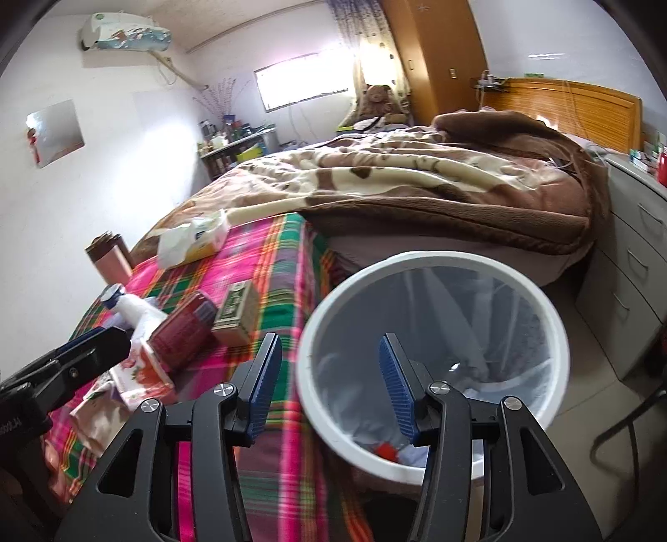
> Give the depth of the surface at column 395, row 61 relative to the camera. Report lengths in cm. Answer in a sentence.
From where the picture was taken, the surface at column 395, row 61 is about 178.2cm away.
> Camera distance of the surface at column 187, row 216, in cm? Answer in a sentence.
The range from the camera to the surface at column 187, row 216 is 84.3cm.
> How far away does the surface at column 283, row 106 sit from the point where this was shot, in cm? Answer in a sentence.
From the viewpoint of this photo, the surface at column 283, row 106 is 227.4cm away.
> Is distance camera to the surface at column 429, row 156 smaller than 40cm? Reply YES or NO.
NO.
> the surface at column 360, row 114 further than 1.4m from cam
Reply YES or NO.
YES.
